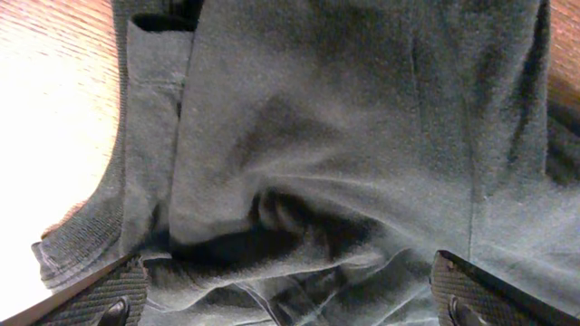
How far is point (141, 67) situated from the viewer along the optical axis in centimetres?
10.9

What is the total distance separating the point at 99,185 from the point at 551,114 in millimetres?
221

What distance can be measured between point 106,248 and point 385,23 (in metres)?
0.175

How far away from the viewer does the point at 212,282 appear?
160mm

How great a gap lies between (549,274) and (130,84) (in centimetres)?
27.1

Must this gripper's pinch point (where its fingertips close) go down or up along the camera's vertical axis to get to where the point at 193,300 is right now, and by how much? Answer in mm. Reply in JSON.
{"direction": "down", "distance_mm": 44}

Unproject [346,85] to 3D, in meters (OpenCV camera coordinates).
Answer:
(0.022, -0.031, 0.118)

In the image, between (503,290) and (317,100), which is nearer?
(503,290)

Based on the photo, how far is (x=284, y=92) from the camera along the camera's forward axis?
0.121m

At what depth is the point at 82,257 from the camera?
0.530 ft

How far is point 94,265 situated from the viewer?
16.5 cm

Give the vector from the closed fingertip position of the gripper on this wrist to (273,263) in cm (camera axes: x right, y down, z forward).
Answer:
(-0.8, 1.8, 5.9)

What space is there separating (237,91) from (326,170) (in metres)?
0.054

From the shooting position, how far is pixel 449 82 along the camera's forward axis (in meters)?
0.124

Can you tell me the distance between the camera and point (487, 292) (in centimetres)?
6.9

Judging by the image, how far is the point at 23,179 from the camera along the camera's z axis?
140 mm

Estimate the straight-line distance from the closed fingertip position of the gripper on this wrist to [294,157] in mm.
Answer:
52

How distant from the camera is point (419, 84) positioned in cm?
12.1

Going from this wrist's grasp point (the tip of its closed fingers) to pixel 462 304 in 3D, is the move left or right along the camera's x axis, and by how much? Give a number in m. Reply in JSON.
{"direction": "right", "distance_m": 0.048}

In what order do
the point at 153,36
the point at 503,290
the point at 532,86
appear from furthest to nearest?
the point at 532,86 > the point at 153,36 > the point at 503,290

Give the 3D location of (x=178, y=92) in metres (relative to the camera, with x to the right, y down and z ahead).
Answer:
(-0.046, -0.029, 0.119)

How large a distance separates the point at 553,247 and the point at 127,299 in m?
0.224

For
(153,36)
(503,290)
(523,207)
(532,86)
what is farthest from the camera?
(523,207)

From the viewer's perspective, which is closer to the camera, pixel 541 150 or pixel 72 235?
pixel 541 150

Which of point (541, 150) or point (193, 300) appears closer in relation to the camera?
point (541, 150)

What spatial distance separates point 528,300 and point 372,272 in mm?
127

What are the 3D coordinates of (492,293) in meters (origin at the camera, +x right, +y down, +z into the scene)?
(0.047, 0.030, 0.067)
